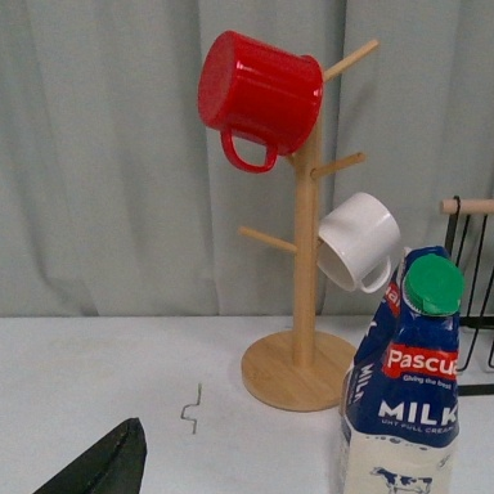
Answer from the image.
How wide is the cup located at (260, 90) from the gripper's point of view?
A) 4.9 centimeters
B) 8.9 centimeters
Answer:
B
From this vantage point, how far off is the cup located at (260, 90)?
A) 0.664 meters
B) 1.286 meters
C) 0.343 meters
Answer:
C
